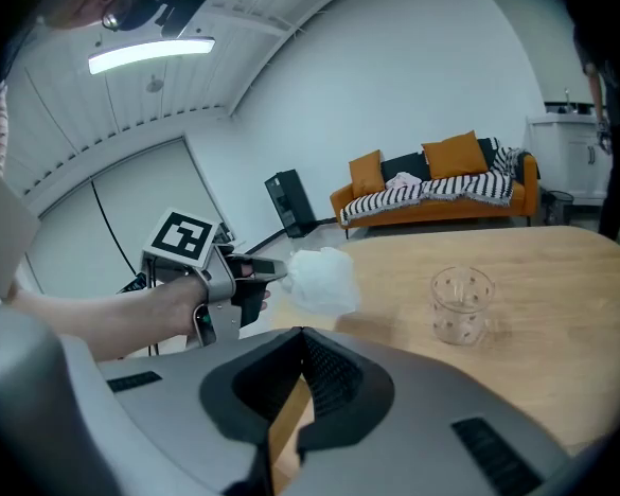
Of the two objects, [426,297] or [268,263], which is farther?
[426,297]

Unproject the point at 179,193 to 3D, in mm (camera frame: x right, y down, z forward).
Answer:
(-2149, -916, 2141)

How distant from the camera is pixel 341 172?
6.547 feet

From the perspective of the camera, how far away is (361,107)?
54.77 inches

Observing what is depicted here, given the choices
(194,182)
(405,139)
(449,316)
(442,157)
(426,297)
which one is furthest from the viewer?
(194,182)

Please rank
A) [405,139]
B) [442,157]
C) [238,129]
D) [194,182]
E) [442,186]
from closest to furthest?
[442,186] < [442,157] < [405,139] < [194,182] < [238,129]

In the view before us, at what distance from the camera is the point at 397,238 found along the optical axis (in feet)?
1.630

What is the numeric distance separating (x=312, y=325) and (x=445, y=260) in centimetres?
35.0

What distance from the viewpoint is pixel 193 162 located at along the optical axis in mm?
2231

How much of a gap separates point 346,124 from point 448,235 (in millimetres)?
1863

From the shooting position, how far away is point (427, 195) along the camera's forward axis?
993 millimetres

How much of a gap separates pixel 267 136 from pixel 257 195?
1.101 meters

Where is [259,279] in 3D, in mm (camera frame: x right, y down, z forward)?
(-67, 41, 204)

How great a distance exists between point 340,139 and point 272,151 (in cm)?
125.0

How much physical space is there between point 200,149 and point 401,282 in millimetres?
3299

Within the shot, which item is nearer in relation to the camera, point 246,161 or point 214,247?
point 214,247

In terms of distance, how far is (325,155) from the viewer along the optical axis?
6.509ft

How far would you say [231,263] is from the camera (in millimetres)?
184

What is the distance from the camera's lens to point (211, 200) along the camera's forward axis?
2.510 m

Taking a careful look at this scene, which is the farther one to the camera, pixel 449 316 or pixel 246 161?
pixel 246 161

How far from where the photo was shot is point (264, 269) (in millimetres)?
214

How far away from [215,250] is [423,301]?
0.350m

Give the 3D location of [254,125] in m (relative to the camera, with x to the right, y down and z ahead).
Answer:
(-0.946, -2.147, 2.330)
